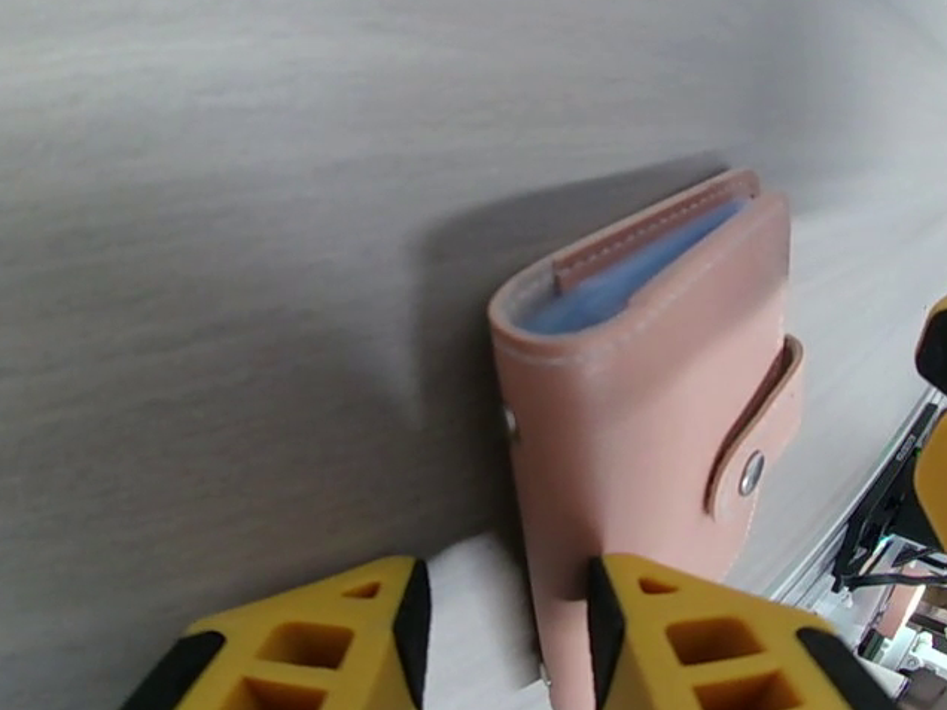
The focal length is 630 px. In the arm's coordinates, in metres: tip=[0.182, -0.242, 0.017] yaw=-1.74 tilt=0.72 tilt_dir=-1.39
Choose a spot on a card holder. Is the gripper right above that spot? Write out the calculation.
Card holder: pixel (651, 401)
Spot straight below the gripper: (459, 561)
Gap right in the picture ≈ 0.018 m
Gap up in the picture ≈ 0.032 m
Picture right, in the arm's axes = (cos(yaw), sin(yaw)) = (cos(-1.74), sin(-1.74)) = (-0.168, -0.986)
Picture up, in the arm's axes = (-sin(yaw), cos(yaw)) = (0.986, -0.168)
Move = gap right * picture right + gap up * picture up = 0.018 * (-0.168, -0.986) + 0.032 * (0.986, -0.168) = (0.029, -0.023) m
Target = tip + move = (0.182, -0.242) + (0.029, -0.023) = (0.211, -0.265) m
Distance to move = sqrt(0.029^2 + (-0.023)^2) = 0.037 m
Lined up (within 0.02 m)? 0.037 >= 0.02, so no
